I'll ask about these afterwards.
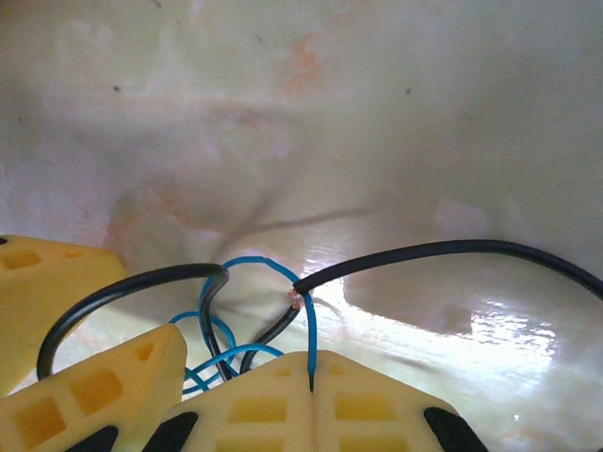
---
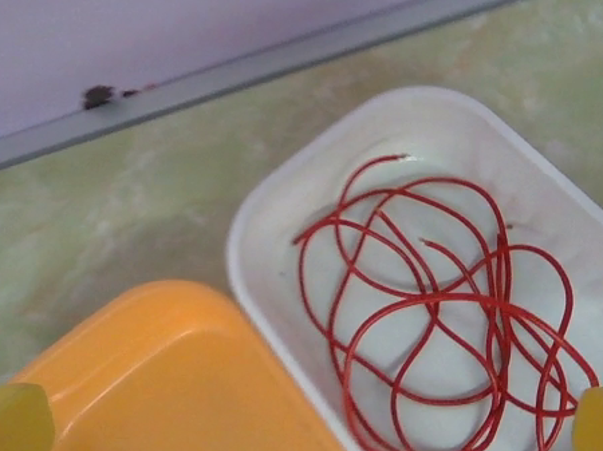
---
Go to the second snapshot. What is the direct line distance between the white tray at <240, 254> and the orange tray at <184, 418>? 0.110 metres
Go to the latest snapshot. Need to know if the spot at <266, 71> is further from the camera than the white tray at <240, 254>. yes
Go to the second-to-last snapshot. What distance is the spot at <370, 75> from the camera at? 0.087 metres
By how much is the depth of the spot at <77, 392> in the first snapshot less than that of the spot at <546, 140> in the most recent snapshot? 0.246 metres
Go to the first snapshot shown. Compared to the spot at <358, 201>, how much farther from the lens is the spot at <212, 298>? 0.028 metres
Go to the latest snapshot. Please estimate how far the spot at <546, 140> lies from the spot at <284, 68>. 0.189 metres
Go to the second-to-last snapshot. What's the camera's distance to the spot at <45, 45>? 0.122 metres
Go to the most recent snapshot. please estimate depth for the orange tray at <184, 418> 0.306 metres
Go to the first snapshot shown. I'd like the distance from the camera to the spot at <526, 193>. 0.083 metres
